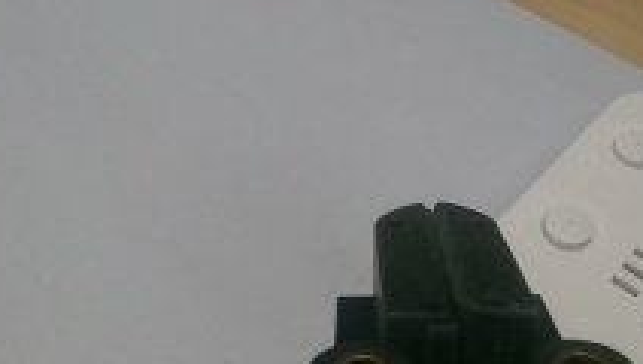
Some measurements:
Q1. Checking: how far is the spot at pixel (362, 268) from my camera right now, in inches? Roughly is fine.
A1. 8 inches

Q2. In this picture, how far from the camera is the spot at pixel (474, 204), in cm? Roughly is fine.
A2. 23 centimeters

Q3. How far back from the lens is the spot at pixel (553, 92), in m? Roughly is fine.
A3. 0.27 meters

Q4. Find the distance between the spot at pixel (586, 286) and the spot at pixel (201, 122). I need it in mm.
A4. 153 millimeters

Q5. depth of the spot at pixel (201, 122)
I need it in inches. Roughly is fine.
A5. 10 inches

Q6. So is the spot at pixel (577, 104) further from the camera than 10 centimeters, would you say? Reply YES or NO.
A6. YES

